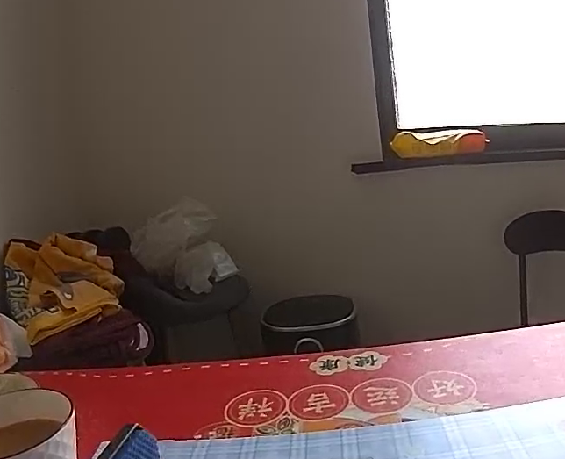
[INFO] camera range to the stool at (x=549, y=233): 1.27m
[INFO] the red mat at (x=465, y=371) or the surface at (x=276, y=232) farther away: the surface at (x=276, y=232)
[INFO] the red mat at (x=465, y=371) to the surface at (x=423, y=311) straight line: 0.82m
[INFO] the surface at (x=486, y=159) depth value: 1.33m
[INFO] sensor-to-surface at (x=423, y=311) distance: 1.40m
